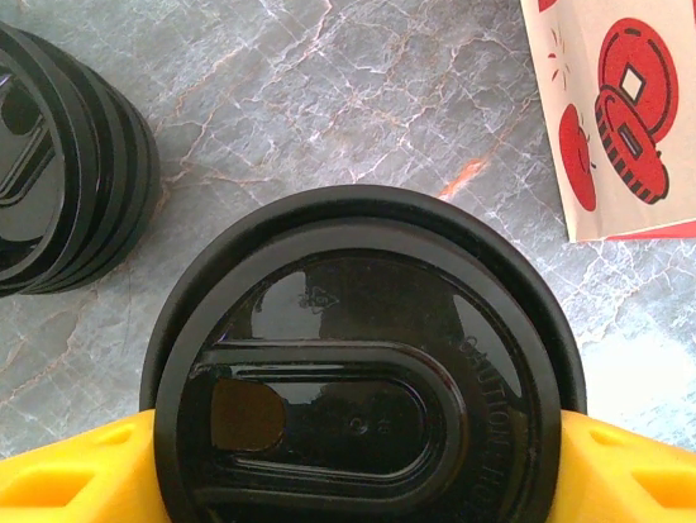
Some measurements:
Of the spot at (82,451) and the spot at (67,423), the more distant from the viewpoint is the spot at (67,423).
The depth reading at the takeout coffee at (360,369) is 8.9cm.
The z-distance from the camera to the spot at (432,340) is 9.0cm.
